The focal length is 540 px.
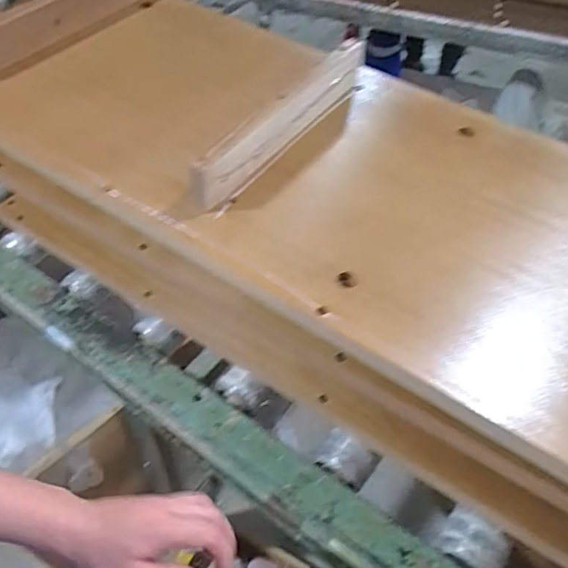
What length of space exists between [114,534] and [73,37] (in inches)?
27.09

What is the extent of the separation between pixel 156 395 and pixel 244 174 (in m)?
0.285

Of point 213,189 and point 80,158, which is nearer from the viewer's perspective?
point 213,189

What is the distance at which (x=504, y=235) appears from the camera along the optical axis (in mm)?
550

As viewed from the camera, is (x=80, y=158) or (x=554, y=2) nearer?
(x=80, y=158)

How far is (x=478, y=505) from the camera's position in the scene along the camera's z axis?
0.530 meters

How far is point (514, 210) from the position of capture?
1.894ft

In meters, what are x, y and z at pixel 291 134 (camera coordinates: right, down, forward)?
(0.009, -0.178, 0.637)

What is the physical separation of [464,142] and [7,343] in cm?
96.5

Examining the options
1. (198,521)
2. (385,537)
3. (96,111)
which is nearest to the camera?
(198,521)

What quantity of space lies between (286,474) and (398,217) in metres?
0.300

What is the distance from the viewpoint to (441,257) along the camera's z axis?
0.537 meters

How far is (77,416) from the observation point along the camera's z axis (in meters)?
1.080

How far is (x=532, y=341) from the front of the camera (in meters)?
0.473

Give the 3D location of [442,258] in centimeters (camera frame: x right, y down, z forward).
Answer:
(15.7, -2.6, 53.7)

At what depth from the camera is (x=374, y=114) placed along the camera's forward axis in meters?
0.677

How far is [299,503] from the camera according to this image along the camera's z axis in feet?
1.846

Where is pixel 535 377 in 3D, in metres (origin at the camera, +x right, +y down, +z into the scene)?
(0.211, 0.078, 0.454)

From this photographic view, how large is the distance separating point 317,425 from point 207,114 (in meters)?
0.388

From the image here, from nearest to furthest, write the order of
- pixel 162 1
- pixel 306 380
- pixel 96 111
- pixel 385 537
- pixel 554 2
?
1. pixel 385 537
2. pixel 306 380
3. pixel 96 111
4. pixel 162 1
5. pixel 554 2

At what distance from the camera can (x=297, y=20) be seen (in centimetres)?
154.4

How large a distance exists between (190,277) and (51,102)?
0.295 m
